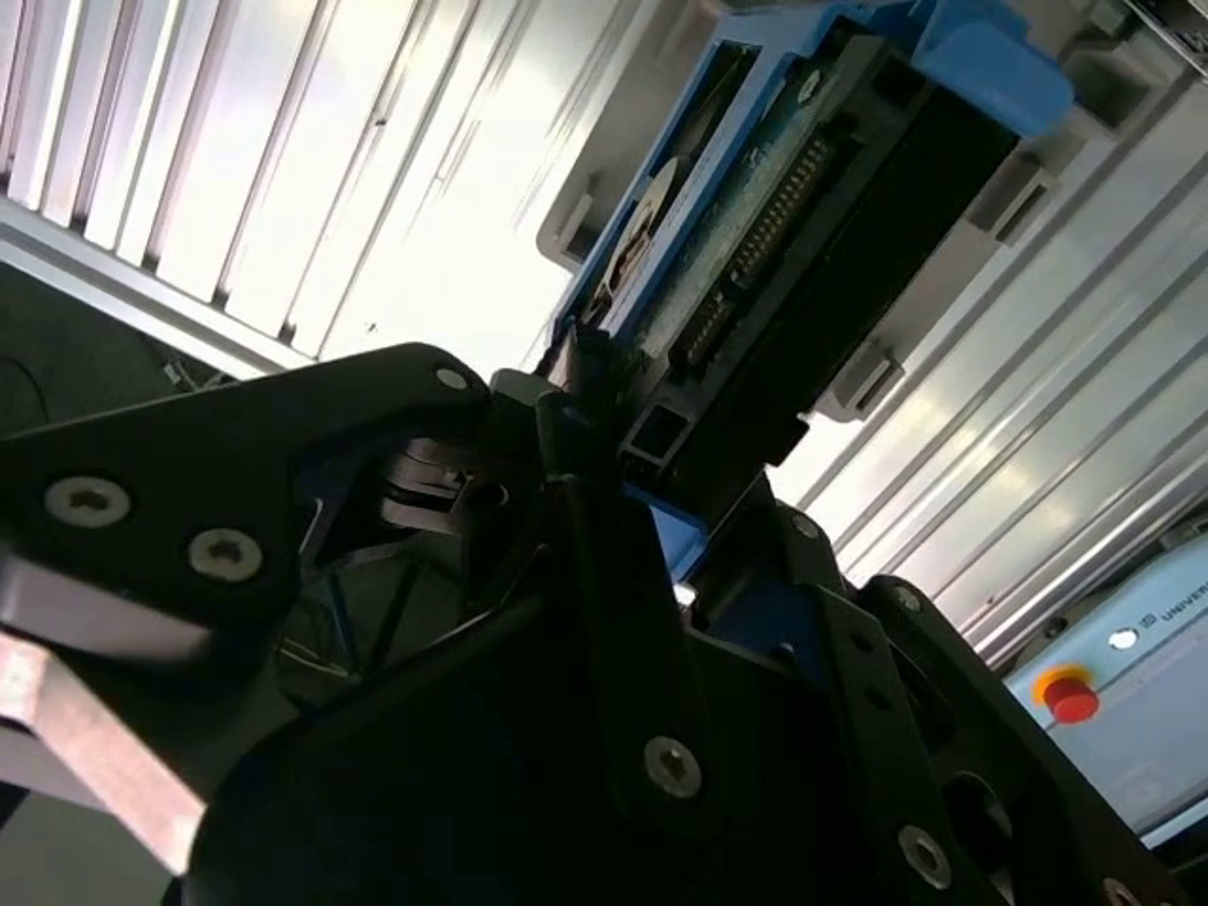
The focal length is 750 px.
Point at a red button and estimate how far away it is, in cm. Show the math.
Pixel: (1071, 699)
Edges: (1060, 677), (1082, 721)
Apparent span = sqrt((1082 - 1060)^2 + (721 - 677)^2) = 49 px
True span: about 3.0 cm
Distance = focal length * true span / apparent span = 750 * 3.0 / 49 = 45.9 cm
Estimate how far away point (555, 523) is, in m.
0.096
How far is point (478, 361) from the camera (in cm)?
43.1
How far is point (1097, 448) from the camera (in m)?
0.444
